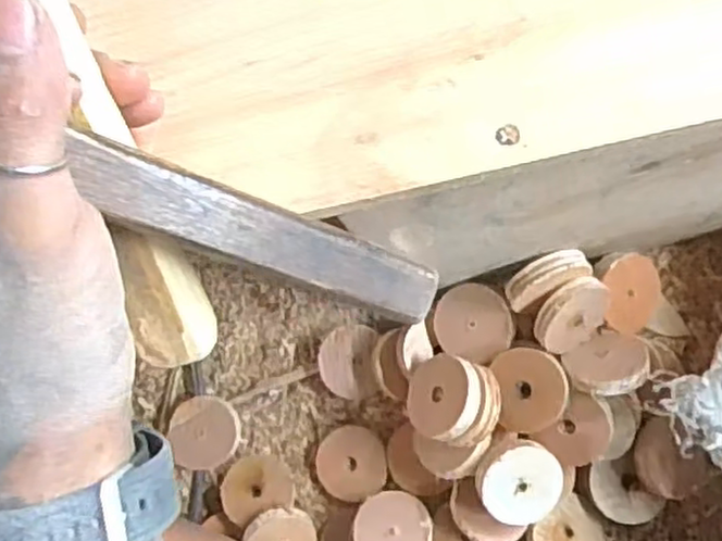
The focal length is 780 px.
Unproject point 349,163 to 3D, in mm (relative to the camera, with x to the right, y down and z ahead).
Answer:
(-4, -35, 258)

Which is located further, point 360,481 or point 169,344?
point 360,481

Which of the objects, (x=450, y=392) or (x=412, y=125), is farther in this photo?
(x=450, y=392)

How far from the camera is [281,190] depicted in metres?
0.26

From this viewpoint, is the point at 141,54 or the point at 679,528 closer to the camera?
the point at 141,54

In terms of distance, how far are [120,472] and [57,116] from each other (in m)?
0.11

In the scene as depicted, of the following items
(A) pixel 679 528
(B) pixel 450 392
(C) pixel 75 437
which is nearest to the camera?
(C) pixel 75 437

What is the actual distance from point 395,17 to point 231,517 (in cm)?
39.9

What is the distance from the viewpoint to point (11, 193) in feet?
0.61

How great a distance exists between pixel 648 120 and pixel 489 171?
0.05 meters

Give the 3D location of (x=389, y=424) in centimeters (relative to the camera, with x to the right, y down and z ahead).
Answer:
(2.0, 10.7, 54.7)

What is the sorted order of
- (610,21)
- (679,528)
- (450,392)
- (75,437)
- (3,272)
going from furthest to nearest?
(679,528)
(450,392)
(610,21)
(75,437)
(3,272)

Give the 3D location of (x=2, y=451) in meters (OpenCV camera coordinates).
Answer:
(-0.100, 0.050, 0.220)

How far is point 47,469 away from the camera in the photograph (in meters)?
0.22

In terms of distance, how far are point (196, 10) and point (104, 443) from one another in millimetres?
151

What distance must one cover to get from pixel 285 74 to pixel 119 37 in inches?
2.47

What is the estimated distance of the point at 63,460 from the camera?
0.22m

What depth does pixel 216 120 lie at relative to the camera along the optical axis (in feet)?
0.87

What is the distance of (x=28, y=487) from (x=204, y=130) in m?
0.12

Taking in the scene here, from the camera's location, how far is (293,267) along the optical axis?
244 mm

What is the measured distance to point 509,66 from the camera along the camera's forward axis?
25.6 centimetres

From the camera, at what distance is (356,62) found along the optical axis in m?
0.27

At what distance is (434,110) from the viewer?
25.8 centimetres
